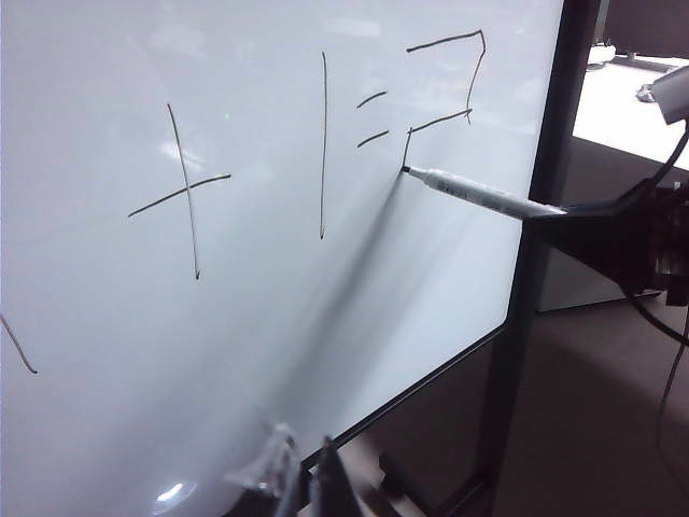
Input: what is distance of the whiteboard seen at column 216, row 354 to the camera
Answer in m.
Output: About 0.34m.
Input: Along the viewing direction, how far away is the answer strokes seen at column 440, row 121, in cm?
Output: About 39cm.
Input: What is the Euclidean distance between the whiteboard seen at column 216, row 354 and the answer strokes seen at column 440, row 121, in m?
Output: About 0.25m.
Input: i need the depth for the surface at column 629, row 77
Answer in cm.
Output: About 130cm.
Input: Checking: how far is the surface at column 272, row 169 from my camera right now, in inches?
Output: About 12in.
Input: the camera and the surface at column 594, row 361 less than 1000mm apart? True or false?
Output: False.
